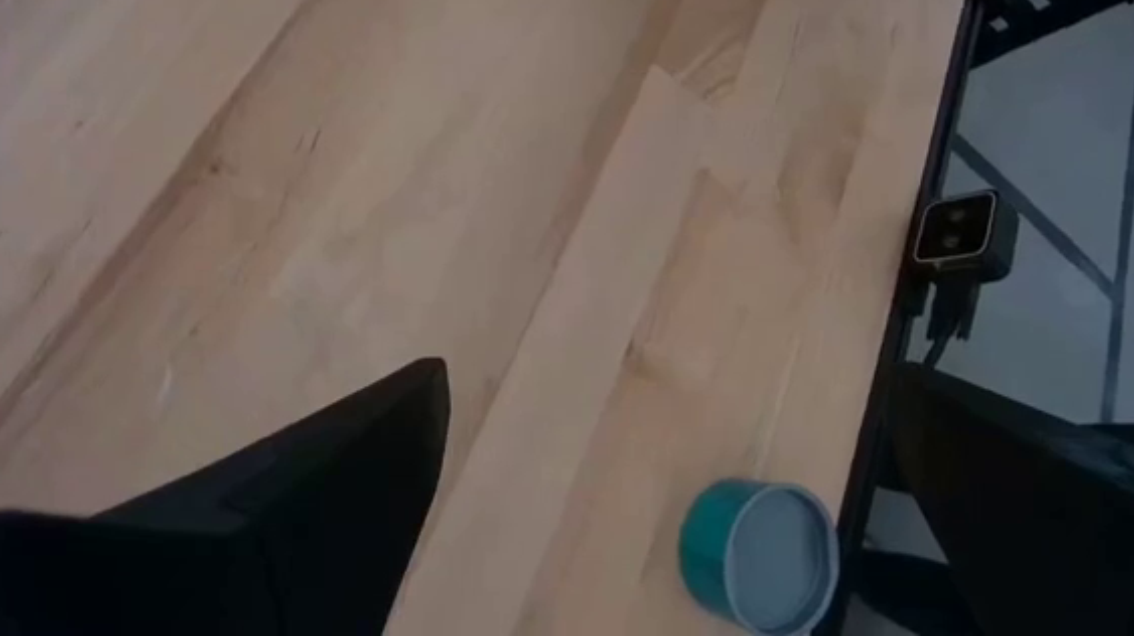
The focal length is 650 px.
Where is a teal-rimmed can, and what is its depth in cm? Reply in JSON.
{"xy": [760, 542], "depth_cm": 28.2}
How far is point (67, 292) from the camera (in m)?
0.20
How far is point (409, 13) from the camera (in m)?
0.27
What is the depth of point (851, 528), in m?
0.34
